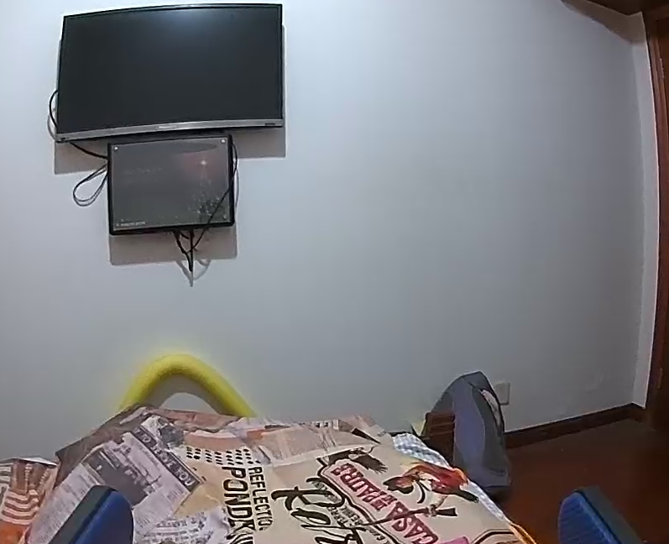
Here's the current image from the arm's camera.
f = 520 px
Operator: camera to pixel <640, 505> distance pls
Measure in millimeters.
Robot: approx. 1462 millimeters
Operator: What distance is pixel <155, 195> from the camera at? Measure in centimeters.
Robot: approx. 150.0 centimeters
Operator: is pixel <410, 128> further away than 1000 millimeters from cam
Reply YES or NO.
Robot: YES
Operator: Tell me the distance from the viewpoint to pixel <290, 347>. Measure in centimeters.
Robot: approx. 173.3 centimeters
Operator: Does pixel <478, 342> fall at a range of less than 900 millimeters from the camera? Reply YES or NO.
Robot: NO
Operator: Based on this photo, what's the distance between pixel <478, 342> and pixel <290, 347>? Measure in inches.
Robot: approx. 29.4 inches
